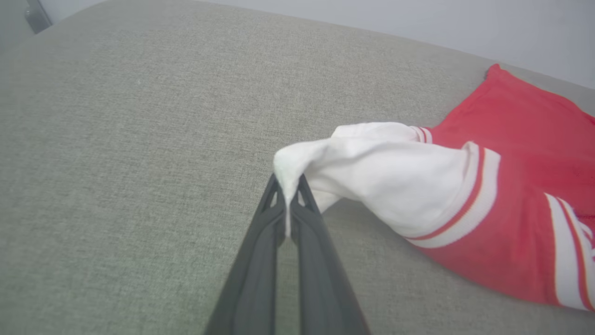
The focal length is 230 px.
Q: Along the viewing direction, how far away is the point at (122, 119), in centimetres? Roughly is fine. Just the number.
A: 18
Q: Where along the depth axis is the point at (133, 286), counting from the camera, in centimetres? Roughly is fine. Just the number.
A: 12
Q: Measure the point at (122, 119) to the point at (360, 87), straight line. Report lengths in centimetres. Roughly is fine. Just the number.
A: 22
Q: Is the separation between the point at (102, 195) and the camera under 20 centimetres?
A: Yes.
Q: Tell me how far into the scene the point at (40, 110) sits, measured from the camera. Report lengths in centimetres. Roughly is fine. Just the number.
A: 17
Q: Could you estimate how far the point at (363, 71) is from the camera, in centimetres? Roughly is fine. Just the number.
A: 26
